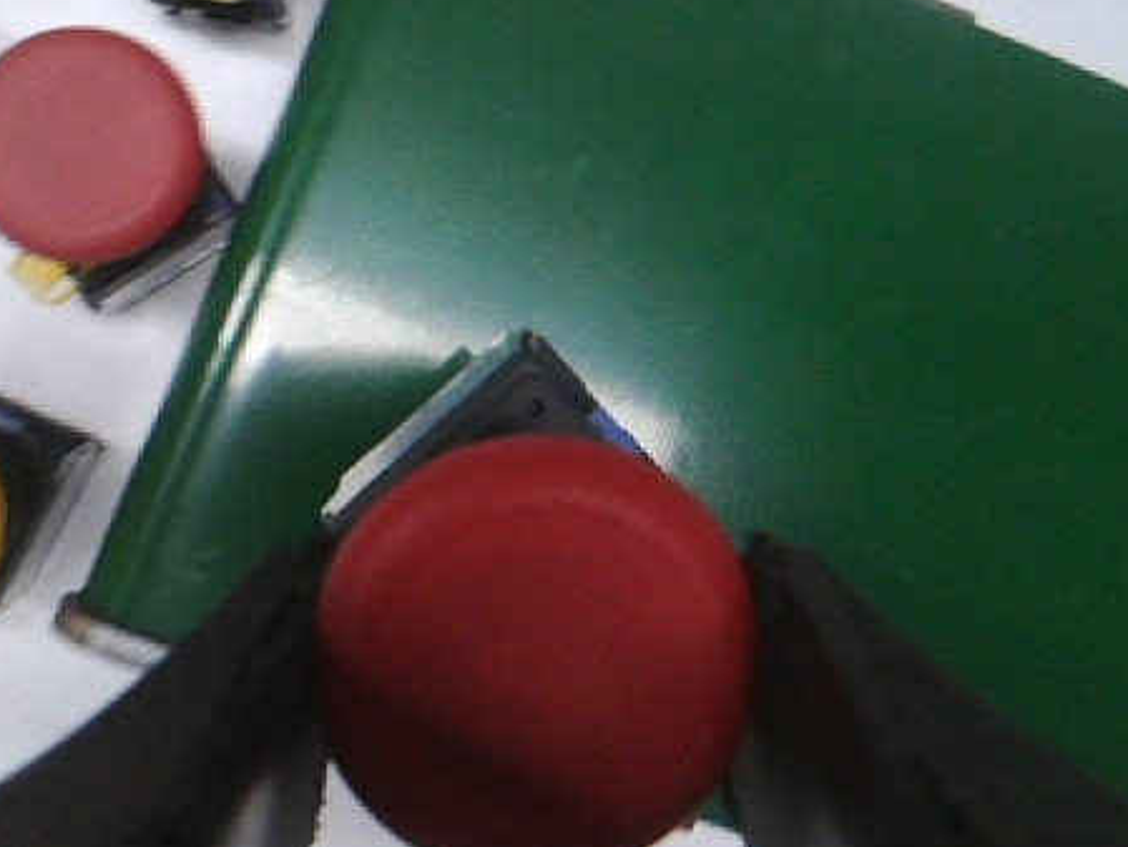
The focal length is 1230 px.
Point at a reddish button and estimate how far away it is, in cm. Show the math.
Location: (541, 629)
Edge pixels: (322, 655), (752, 655)
Apparent size = 752 - 322 = 430 px
Real size ~ 3.8 cm
Distance = focal length * real size / apparent size = 1230 * 3.8 / 430 = 10.9 cm
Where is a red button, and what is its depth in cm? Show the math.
Location: (84, 139)
Edge pixels: (0, 228), (165, 63)
Apparent size = sqrt((165 - 0)**2 + (228 - 63)**2) = 233 px
Real size ~ 3.7 cm
Distance = focal length * real size / apparent size = 1230 * 3.7 / 233 = 19.5 cm
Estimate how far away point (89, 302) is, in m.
0.24
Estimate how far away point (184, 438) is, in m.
0.20
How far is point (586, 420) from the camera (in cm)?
15.3
